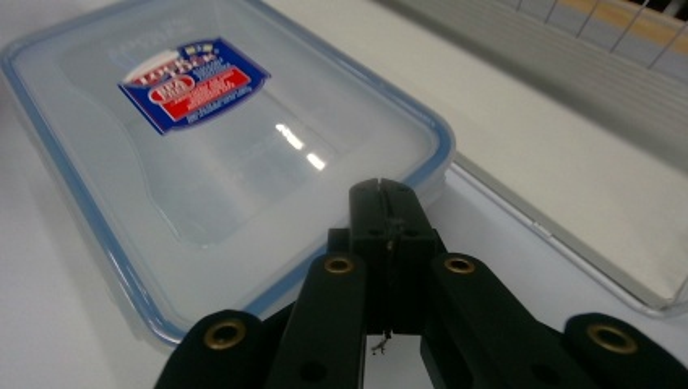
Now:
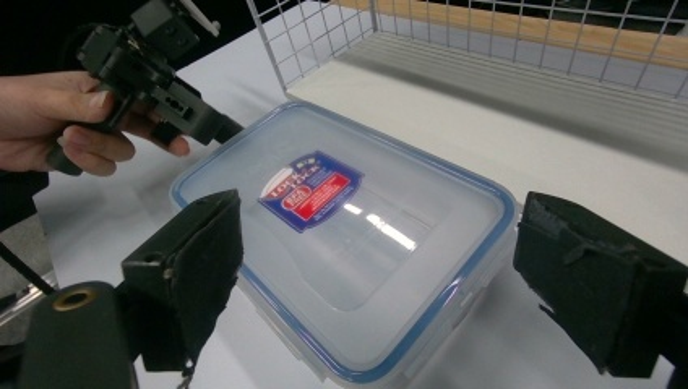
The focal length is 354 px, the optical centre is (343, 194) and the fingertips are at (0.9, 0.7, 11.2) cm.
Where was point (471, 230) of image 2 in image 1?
[390, 165]
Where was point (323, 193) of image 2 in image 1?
[210, 90]
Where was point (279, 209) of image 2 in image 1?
[144, 101]
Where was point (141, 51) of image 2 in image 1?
out of view
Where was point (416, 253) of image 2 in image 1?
[310, 183]
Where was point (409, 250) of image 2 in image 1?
[304, 177]
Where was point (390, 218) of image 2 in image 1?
[289, 133]
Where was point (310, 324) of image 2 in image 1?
[138, 257]
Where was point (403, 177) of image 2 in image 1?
[320, 87]
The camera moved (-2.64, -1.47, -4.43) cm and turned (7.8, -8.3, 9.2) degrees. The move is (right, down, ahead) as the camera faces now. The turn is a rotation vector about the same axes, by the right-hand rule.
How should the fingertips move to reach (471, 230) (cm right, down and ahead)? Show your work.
Same point in image 1: (390, 165)
Lens distortion: small
Corrected for the turn = (390, 165) rotated by (-7.8, 8.3, -9.2) degrees = (442, 201)
Disparity in x = 442 - 471 = -29 px
Pixels from centre = 442 - 343 = 99 px
Depth = (focal length * move right - pixels from centre * move ahead) / disparity = (354 * (-2.64) - 99 * (-4.43)) / (-29) = (-934.56 - (-438.57)) / (-29) = -495.99 / (-29) = 17.1 cm
Right of the camera = (x - centre x) * depth / focal length = (471 - 343) * 17.1 / 354 = 6.2 cm
Down from the camera = (y - centre y) * depth / focal length = (230 - 194) * 17.1 / 354 = 1.7 cm
Offset = (right, down, depth) - fingertips = (6.2, 1.7, 17.1) - (0.9, 0.7, 11.2) = (5.3, 1.0, 5.9) cm
If I closed now, would that point be between the fingertips? no
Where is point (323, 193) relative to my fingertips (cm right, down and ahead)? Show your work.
Same point in image 1: (210, 90)
Lens distortion: small
Corrected for the turn = (210, 90) rotated by (-7.8, 8.3, -9.2) degrees = (258, 161)
Disparity in x = 258 - 323 = -65 px
Pixels from centre = 258 - 343 = -85 px
Depth = (focal length * move right - pixels from centre * move ahead) / disparity = (354 * (-2.64) - (-85) * (-4.43)) / (-65) = (-934.56 - 376.55) / (-65) = -1311.11 / (-65) = 20.2 cm
Right of the camera = (x - centre x) * depth / focal length = (323 - 343) * 20.2 / 354 = -1.1 cm
Down from the camera = (y - centre y) * depth / focal length = (193 - 194) * 20.2 / 354 = -0.1 cm
Offset = (right, down, depth) - fingertips = (-1.1, -0.1, 20.2) - (0.9, 0.7, 11.2) = (-2.0, -0.8, 9.0) cm
If I closed now, would that point be between the fingertips? no
